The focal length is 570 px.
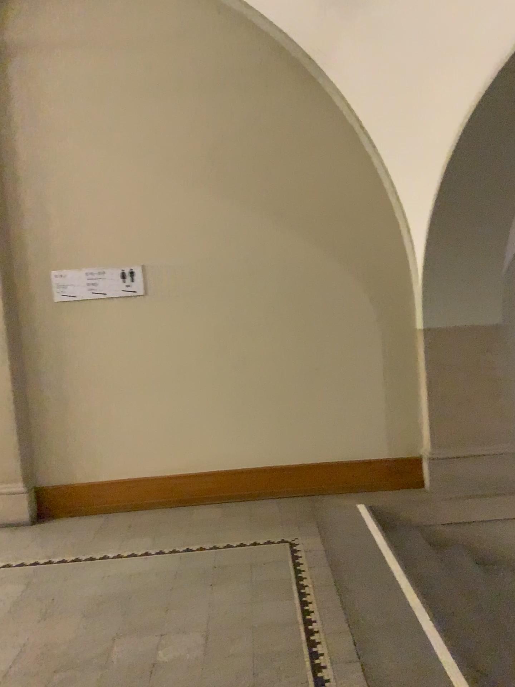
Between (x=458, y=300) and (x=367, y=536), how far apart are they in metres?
1.71

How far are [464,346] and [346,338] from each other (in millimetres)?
813

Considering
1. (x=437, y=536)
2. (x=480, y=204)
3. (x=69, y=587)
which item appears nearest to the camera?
(x=69, y=587)

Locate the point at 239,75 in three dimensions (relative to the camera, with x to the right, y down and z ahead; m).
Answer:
(-0.12, -1.80, 3.94)

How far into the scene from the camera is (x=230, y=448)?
4.11 meters

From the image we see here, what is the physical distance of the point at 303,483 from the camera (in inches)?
161

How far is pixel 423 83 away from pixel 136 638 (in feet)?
9.87

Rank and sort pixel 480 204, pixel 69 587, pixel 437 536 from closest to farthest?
pixel 69 587
pixel 480 204
pixel 437 536

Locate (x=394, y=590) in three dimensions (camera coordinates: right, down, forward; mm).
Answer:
(647, 1192, 2668)

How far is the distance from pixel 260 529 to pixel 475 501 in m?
1.52

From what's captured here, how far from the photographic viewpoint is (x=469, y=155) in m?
3.18

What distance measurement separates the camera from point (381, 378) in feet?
13.4

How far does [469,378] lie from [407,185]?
4.63 feet

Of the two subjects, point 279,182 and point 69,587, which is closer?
point 69,587

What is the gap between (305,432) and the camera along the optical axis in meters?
4.11

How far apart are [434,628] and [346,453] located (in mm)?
1546

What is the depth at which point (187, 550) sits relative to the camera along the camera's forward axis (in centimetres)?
330

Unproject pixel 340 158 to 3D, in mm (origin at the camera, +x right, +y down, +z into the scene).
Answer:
(590, -1241, 3980)

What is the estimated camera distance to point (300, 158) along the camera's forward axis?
398 cm

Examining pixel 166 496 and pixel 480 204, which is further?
pixel 166 496

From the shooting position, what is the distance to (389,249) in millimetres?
4008

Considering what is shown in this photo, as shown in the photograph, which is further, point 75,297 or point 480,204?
point 75,297

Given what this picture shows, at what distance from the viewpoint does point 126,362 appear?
4.06 m
